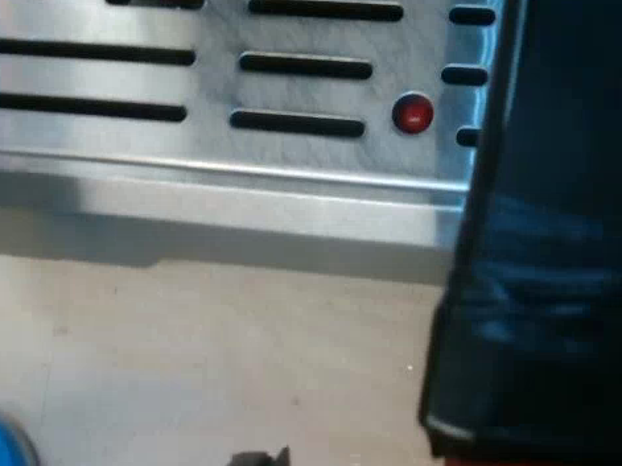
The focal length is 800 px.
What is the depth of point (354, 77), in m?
0.21
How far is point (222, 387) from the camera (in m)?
0.27
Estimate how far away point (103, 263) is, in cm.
25.7
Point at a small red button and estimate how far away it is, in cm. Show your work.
Location: (415, 108)
Opposite edges: (392, 114), (433, 114)
Span in pixels = 433 − 392 = 41 px
Real span ≈ 1.1 cm
Distance from the camera = focal length × real span ÷ span in pixels = 800 × 1.1 ÷ 41 = 21.5 cm
